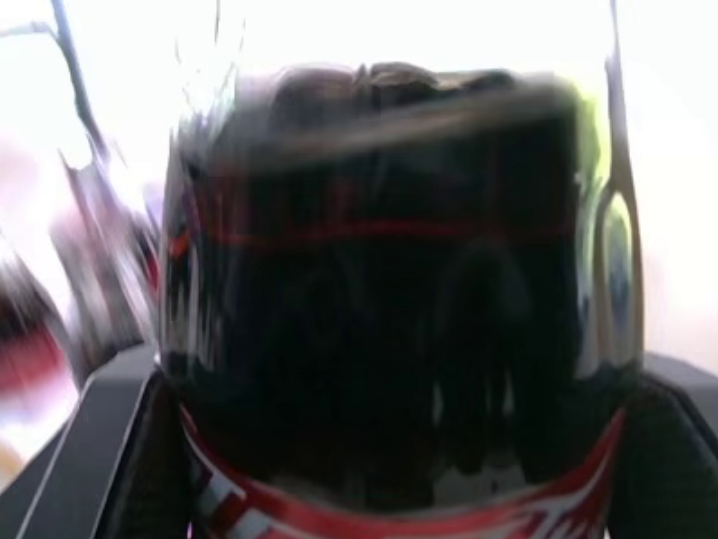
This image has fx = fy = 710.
> How far away does the surface at (161,496) sit from the point where this was shot, in inches? Round it.
3 in.
> Checking: how far is the surface at (201,419) from my camera right now, in inches? Round it.
3 in.
> How far into the scene is the surface at (112,393), counting from the camera, in inches? Round it.
3 in.
> Range to the surface at (204,464), in inches? Round it.
3 in.
> is the surface at (257,518) closer than 1 in to the camera
(Y/N)
N.
